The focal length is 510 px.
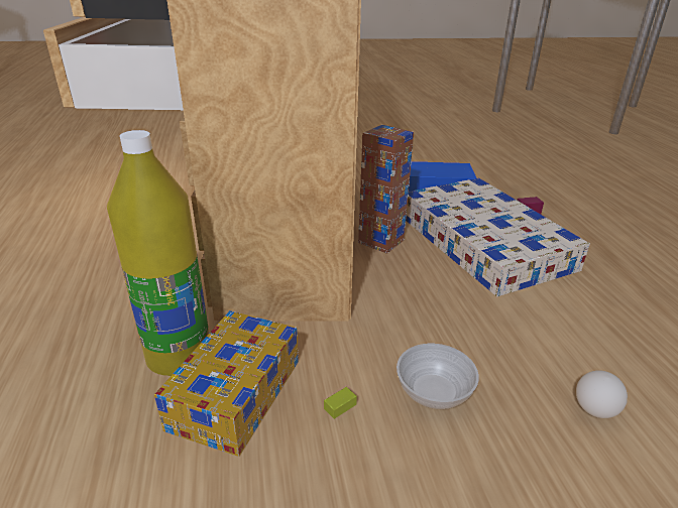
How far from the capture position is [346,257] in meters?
0.718

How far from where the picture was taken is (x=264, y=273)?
2.400ft

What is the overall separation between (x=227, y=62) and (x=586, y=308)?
647mm

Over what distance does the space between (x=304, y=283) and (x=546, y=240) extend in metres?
0.438

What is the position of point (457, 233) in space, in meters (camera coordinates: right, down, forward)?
(0.210, -0.036, 0.897)

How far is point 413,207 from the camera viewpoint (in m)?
1.017

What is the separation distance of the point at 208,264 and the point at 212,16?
0.322m

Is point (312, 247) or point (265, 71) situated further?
point (312, 247)

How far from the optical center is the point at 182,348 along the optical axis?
66.0 cm

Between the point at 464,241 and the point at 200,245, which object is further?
the point at 464,241

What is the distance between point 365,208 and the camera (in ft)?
3.048

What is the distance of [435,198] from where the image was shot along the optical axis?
1017 millimetres

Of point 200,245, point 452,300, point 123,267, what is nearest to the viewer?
point 123,267

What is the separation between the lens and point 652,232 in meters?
1.030

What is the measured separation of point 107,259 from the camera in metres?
0.917

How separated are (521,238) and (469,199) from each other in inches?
6.52

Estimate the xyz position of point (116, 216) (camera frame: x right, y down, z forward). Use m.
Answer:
(-0.241, -0.041, 0.561)
